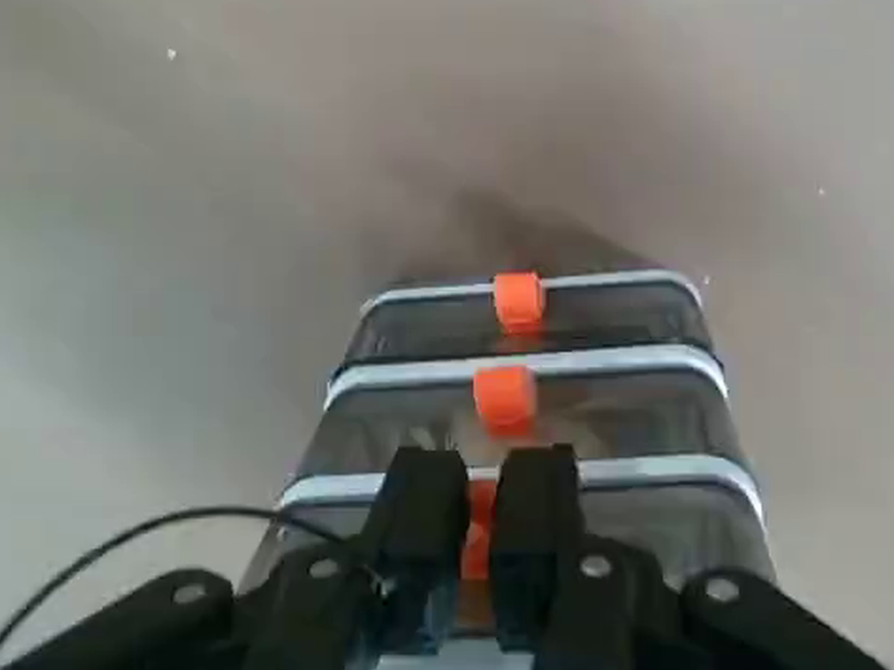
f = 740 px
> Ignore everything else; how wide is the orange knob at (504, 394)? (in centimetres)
around 1.7 cm
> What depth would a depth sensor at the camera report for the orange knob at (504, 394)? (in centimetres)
around 20.5 cm
